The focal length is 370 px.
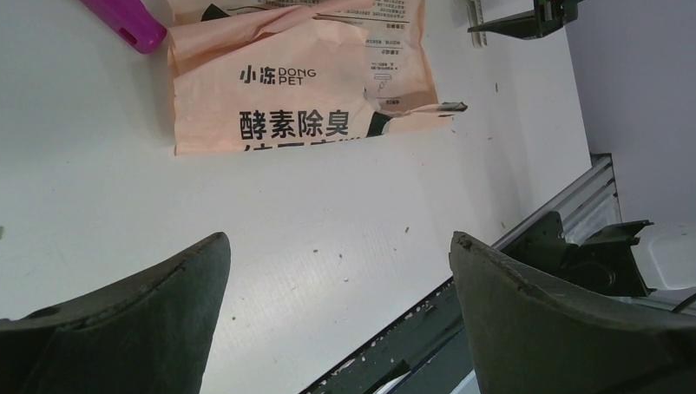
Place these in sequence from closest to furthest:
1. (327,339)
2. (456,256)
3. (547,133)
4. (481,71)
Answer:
1. (456,256)
2. (327,339)
3. (481,71)
4. (547,133)

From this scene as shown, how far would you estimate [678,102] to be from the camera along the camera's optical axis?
0.56m

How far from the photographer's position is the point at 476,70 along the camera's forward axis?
1.537 feet

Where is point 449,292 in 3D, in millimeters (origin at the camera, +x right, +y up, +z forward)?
(120, -112, 442)

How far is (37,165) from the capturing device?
0.764 ft

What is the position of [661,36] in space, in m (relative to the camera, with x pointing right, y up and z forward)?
(0.457, 0.233, 0.543)

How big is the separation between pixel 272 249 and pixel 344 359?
136 mm

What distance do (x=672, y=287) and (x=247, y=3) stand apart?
1.550 feet

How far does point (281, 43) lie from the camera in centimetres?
29.1

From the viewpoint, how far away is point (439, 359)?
0.43 metres

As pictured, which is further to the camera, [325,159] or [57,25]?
[325,159]

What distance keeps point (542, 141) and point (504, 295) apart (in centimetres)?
52.8

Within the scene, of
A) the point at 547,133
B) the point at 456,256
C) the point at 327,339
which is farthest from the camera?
the point at 547,133

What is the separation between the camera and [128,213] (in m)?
0.26

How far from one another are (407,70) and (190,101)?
226 mm

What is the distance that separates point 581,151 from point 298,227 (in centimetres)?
52.4

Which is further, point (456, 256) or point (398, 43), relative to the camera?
point (398, 43)

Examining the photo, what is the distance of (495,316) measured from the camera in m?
0.10

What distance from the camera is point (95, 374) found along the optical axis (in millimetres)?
68

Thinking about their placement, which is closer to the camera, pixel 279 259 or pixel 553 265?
pixel 279 259

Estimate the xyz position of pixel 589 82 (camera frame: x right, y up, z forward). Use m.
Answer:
(0.413, 0.195, 0.635)

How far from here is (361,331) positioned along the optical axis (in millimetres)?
373

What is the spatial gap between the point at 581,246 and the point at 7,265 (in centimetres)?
52.3
